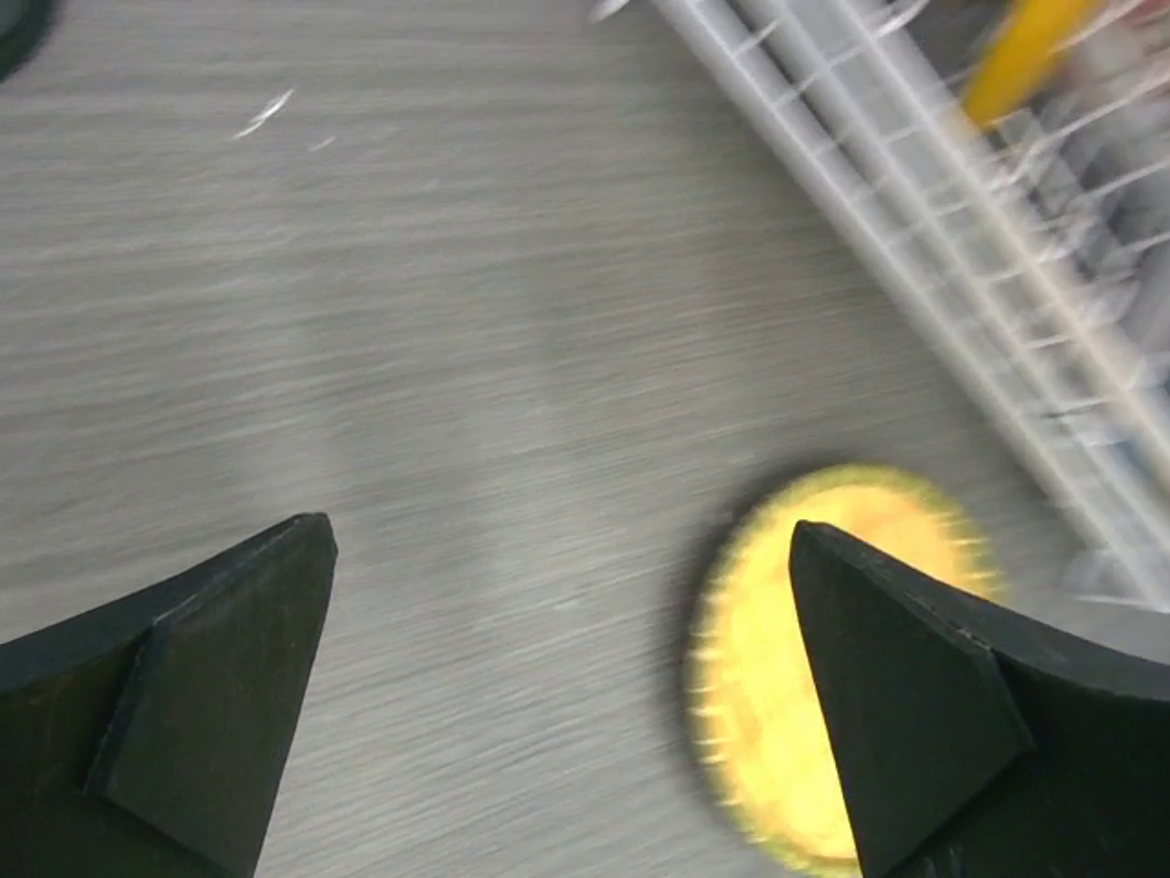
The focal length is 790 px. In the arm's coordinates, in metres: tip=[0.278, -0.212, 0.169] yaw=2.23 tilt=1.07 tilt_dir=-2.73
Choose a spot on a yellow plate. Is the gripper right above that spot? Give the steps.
Yellow plate: at (757, 723)
Going straight down, the gripper lands at: (389, 547)
Gap right in the image ≈ 0.152 m
Gap up in the image ≈ -0.072 m
Image right, in the arm's axes = (cos(yaw), sin(yaw)) = (cos(2.23), sin(2.23)) = (-0.612, 0.790)
Image up, in the arm's axes = (-sin(yaw), cos(yaw)) = (-0.790, -0.612)
Move = gap right × image right + gap up × image up = 0.152 × (-0.612, 0.790) + (-0.072) × (-0.790, -0.612) = (-0.036, 0.164) m
Goal = tip + move = (0.278, -0.212) + (-0.036, 0.164) = (0.242, -0.048) m
Length of the move = √((-0.036)² + 0.164²) = 0.168 m
Lined up (within 0.02 m)? 0.168 ≥ 0.02, so no
